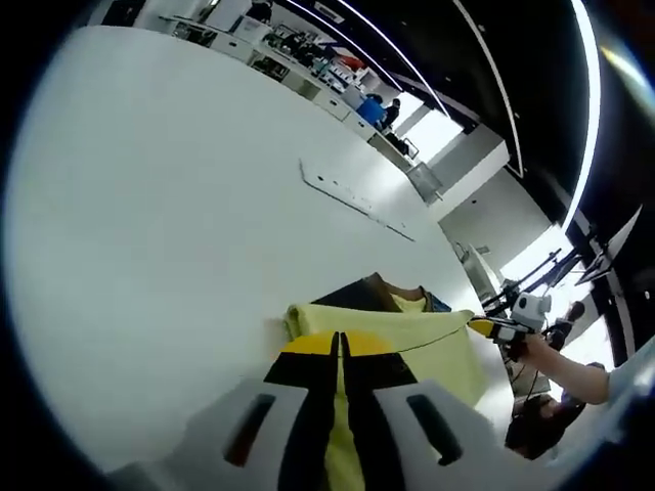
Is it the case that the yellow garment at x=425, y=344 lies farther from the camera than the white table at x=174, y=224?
yes
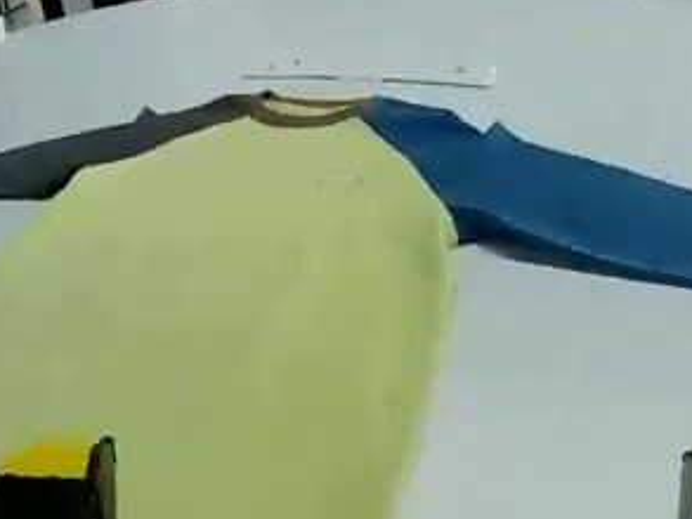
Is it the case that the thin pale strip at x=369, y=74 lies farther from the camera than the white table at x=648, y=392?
yes
